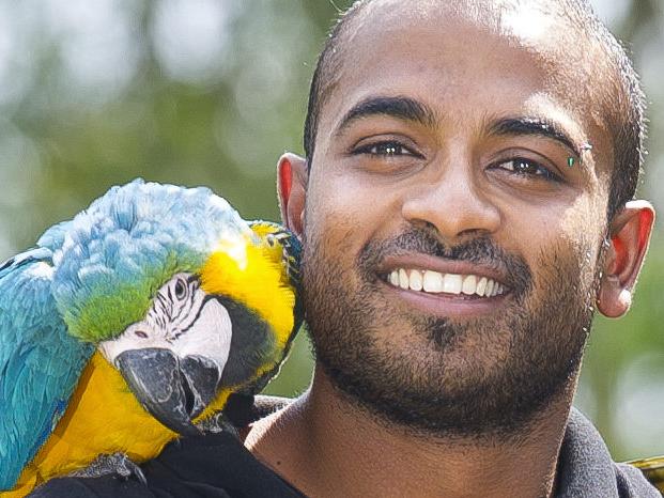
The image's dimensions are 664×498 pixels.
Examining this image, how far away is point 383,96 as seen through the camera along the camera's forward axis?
4922 millimetres

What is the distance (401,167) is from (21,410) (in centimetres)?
114

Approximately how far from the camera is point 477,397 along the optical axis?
187 inches

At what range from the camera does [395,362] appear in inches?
185

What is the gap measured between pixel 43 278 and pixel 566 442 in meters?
1.35

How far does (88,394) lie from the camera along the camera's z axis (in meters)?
5.29

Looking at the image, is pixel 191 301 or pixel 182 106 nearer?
pixel 191 301

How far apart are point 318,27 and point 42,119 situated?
275 centimetres

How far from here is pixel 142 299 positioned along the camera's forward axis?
4790 millimetres

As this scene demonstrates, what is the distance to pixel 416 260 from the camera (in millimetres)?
4678

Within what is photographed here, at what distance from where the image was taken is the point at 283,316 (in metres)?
5.05

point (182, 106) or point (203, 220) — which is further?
point (182, 106)

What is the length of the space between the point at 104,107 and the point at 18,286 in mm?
15234

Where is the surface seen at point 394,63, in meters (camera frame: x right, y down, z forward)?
(0.14, -0.43, 4.96)

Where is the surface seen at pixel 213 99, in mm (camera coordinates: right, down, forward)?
(-1124, -1413, 20146)

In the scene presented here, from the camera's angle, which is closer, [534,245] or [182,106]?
[534,245]

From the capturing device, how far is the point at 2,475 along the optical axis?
5260mm

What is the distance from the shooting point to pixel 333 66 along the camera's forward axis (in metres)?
5.25

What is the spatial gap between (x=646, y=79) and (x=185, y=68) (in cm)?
455

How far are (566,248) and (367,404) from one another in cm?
59

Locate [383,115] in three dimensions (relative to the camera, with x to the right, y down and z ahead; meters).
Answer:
(0.12, -0.31, 4.91)
